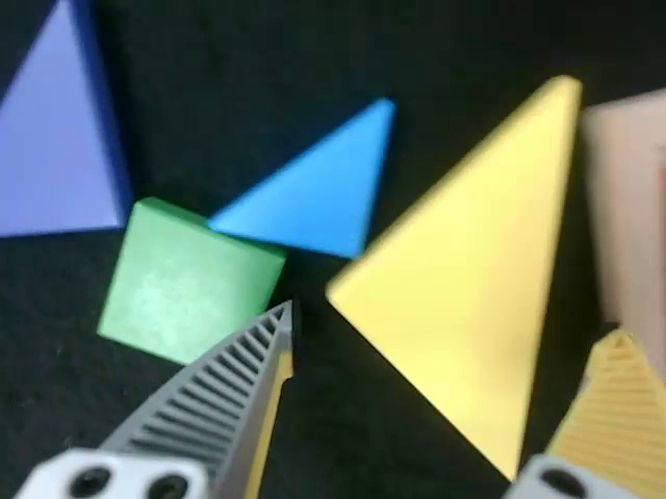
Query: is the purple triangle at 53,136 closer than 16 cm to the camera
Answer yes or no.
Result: yes
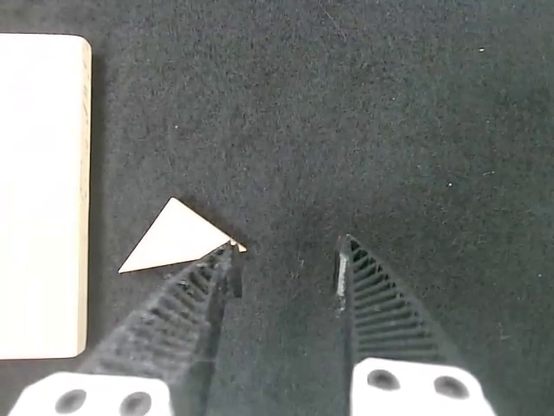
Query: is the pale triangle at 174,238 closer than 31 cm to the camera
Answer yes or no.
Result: yes
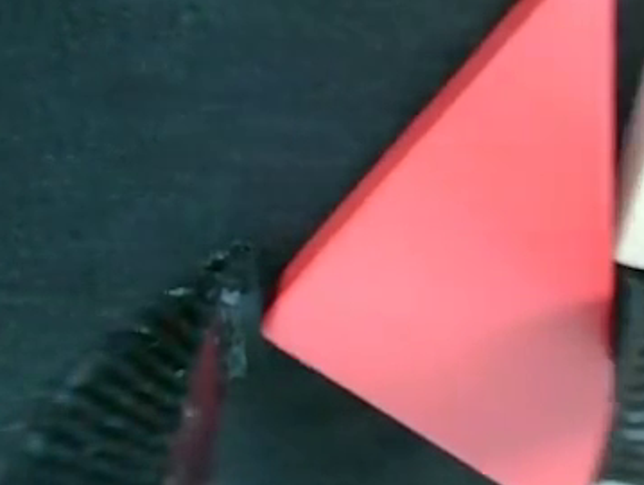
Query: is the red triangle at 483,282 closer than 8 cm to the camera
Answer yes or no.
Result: no
